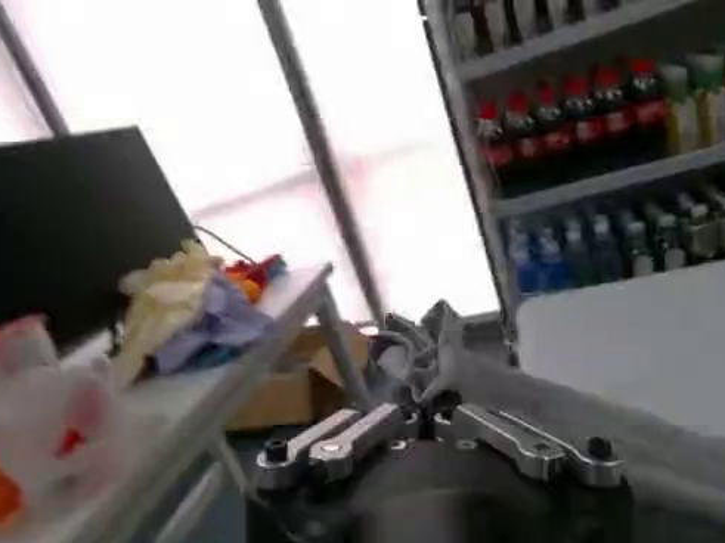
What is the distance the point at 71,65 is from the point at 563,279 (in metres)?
2.231

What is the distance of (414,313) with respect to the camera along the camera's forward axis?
2.173 meters

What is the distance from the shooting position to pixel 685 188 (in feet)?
4.286

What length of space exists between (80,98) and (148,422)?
213.5 centimetres

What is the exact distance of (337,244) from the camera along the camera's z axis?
85.61 inches

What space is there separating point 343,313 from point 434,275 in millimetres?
491

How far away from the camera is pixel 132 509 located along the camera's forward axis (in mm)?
522

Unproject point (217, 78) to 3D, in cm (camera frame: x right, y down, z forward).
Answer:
(-59.3, -79.3, 205.1)

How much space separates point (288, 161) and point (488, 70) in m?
1.106

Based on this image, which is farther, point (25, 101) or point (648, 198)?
point (25, 101)

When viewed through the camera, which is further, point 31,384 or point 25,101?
point 25,101

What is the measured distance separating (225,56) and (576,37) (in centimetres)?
142.4

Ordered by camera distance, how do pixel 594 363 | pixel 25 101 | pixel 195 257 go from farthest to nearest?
pixel 25 101 > pixel 195 257 > pixel 594 363

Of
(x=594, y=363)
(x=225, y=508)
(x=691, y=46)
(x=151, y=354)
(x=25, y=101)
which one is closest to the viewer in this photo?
(x=594, y=363)

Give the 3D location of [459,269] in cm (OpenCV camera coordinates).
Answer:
(41.4, -0.9, 204.4)

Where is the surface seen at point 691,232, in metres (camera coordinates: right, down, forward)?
(0.818, -0.097, 1.156)

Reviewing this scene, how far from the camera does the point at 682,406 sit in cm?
33.1

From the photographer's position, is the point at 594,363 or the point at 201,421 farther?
the point at 201,421

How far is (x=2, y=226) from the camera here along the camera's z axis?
0.761 metres

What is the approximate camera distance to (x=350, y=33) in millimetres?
1813

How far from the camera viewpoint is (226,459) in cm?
139.6

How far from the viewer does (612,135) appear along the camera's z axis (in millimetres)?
1144

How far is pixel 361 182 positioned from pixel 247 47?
0.689 metres
